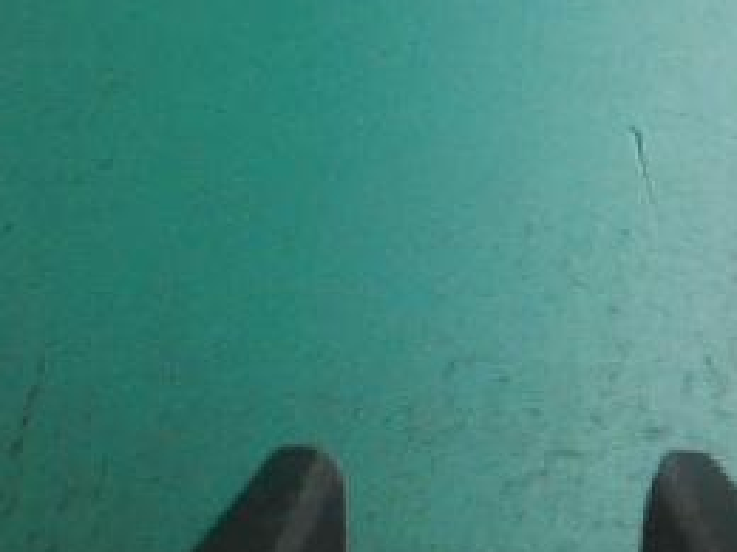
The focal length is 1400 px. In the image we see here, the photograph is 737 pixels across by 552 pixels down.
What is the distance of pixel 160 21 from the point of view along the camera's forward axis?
1.252ft

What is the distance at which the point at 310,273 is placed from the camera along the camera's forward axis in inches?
13.79

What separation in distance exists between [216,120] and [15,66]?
0.07 metres

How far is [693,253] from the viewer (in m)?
0.32

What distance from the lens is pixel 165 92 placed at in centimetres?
37.6

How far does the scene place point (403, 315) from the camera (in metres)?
0.34

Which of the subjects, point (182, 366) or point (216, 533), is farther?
point (182, 366)

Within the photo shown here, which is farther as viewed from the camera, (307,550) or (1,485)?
(1,485)

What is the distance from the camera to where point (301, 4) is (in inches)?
14.43

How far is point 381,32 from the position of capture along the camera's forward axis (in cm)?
35.6

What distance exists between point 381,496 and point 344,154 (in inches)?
3.36

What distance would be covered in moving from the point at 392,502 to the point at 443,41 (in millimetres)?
114

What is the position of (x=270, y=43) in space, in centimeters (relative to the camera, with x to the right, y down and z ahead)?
(-2.6, -6.1, 36.7)

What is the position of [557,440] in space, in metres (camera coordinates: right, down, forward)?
(0.043, 0.037, 0.319)

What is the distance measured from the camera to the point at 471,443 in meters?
0.33

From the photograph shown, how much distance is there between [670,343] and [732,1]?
8.3 centimetres

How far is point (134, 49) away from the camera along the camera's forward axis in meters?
0.38

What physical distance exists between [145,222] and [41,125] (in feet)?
0.15

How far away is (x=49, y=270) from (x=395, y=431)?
0.353 feet

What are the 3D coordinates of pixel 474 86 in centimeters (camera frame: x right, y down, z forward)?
(2.6, -4.7, 34.4)
